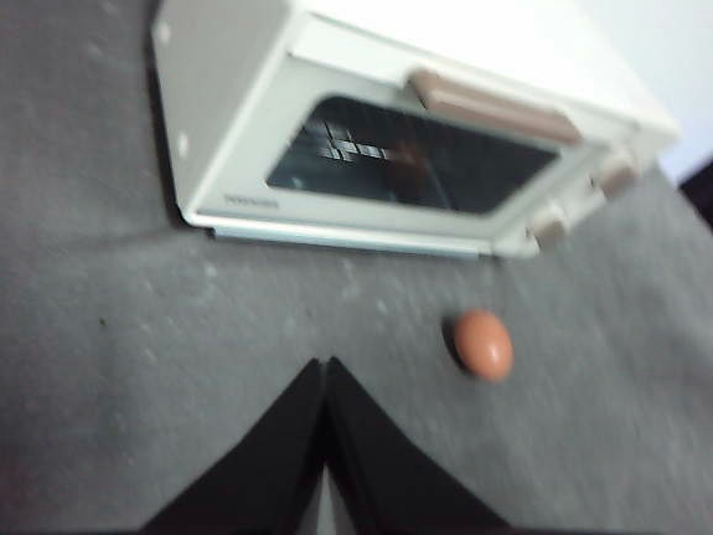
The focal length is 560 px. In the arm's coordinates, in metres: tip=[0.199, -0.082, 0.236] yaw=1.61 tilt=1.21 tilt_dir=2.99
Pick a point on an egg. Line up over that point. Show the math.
Egg: at (484, 345)
Where the gripper would land: below the picture
Offset right in the picture ≈ 0.236 m
Offset up in the picture ≈ 0.201 m
Picture right, in the arm's axes = (cos(yaw), sin(yaw)) = (cos(1.61), sin(1.61)) = (-0.039, 0.999)
Picture up, in the arm's axes = (-sin(yaw), cos(yaw)) = (-0.999, -0.039)
Move = offset right * picture right + offset up * picture up = 0.236 * (-0.039, 0.999) + 0.201 * (-0.999, -0.039) = (-0.210, 0.228) m
Target = tip + move = (0.199, -0.082) + (-0.210, 0.228) = (-0.011, 0.146) m
Length of the move = sqrt((-0.210)^2 + 0.228^2) = 0.310 m
Lined up before the move (within 0.02 m)? 0.310 >= 0.02, so no
